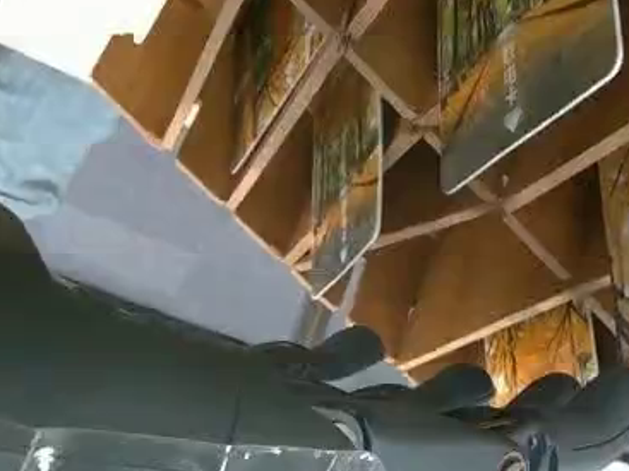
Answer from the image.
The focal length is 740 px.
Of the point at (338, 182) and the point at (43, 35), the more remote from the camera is the point at (43, 35).
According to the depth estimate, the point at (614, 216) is 154 mm from the camera.
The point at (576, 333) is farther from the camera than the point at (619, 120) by 59 mm.
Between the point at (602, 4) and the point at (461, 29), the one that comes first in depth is the point at (602, 4).
